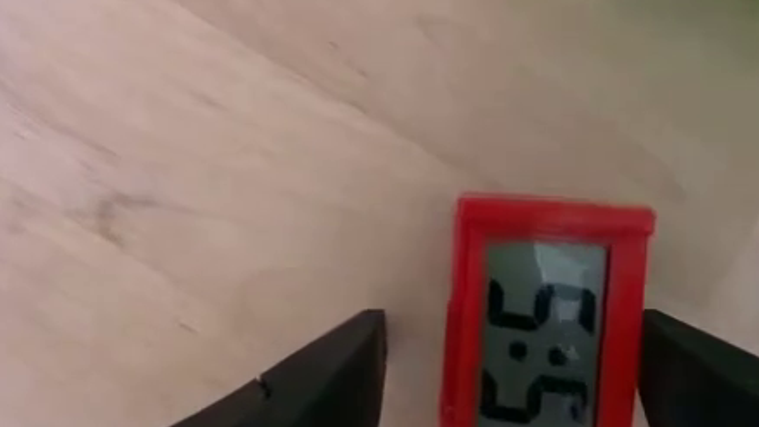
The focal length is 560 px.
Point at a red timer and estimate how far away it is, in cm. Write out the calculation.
Position in the image: (544, 313)
Opposite edges: (445, 367), (634, 384)
Size in pixels = sqrt((634 - 445)**2 + (384 - 367)**2) = 190 px
Real size ~ 3.4 cm
Depth = focal length * real size / size in pixels = 560 * 3.4 / 190 = 10.0 cm
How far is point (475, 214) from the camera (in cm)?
9.7
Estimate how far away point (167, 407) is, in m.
0.113
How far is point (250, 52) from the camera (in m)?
0.111
